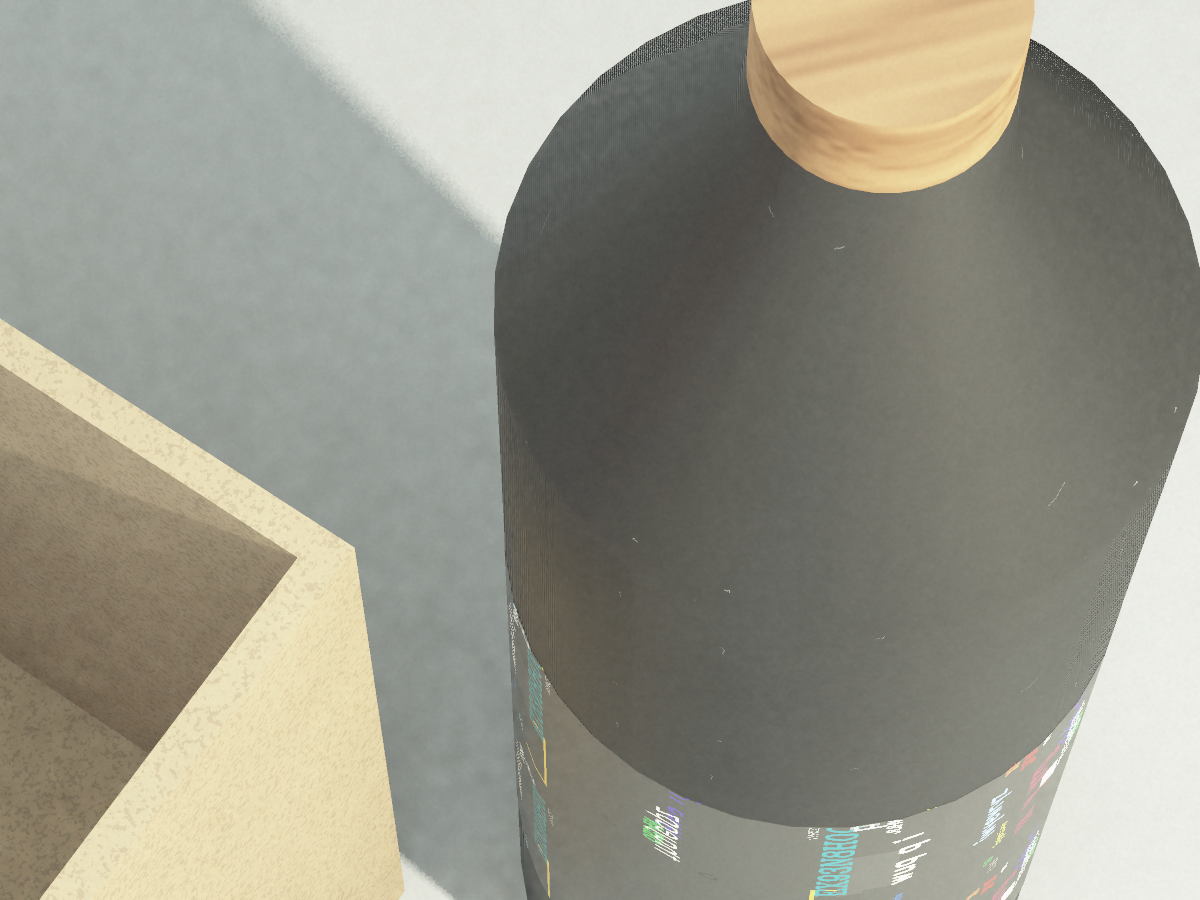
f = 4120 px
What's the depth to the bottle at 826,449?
18.6 inches.
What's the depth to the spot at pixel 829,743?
20.9 inches.
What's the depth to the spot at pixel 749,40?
17.4 inches.
